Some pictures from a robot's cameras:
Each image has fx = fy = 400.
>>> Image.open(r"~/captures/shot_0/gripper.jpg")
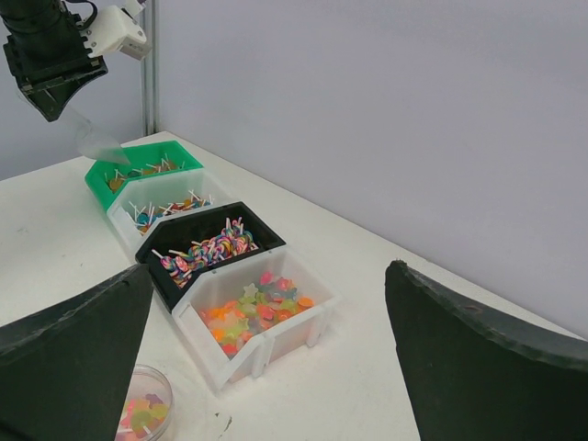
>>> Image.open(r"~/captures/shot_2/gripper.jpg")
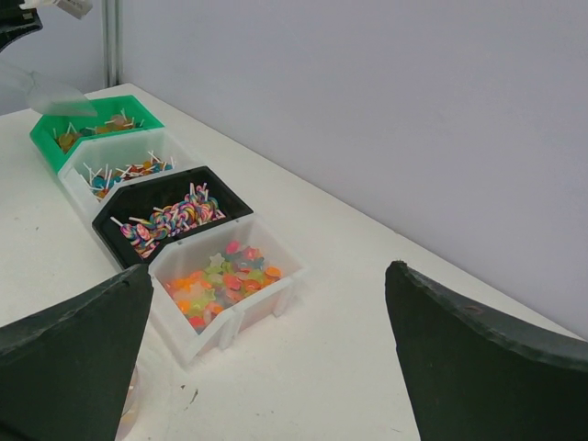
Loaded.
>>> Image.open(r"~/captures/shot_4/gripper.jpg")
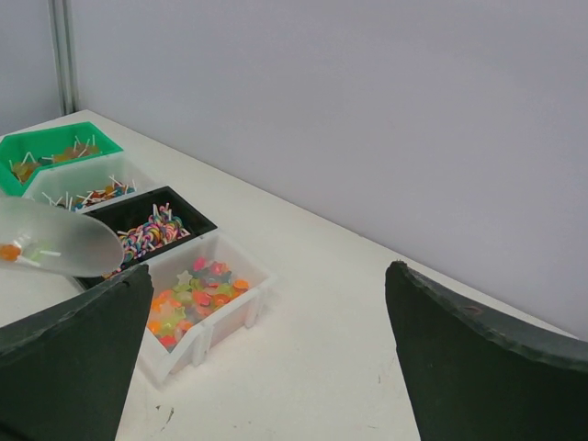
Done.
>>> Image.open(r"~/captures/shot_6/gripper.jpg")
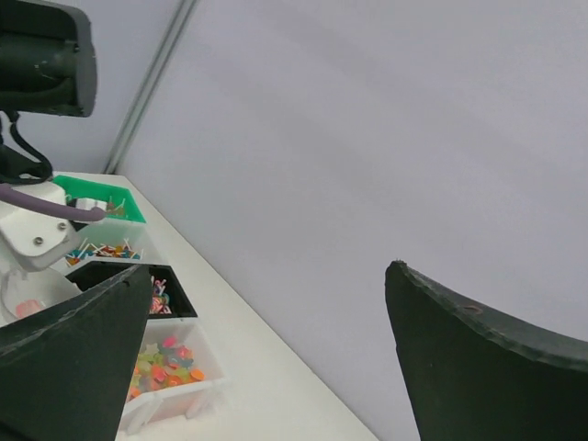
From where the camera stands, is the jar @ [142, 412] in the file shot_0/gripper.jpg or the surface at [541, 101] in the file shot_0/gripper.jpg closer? The jar @ [142, 412] in the file shot_0/gripper.jpg
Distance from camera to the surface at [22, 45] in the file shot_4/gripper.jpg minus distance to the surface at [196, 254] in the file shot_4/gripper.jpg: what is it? ~232 mm
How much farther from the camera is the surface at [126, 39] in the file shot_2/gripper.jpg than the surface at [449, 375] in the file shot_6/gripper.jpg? 772 mm
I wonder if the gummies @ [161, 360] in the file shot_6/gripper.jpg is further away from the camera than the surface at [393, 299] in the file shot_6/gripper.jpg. Yep
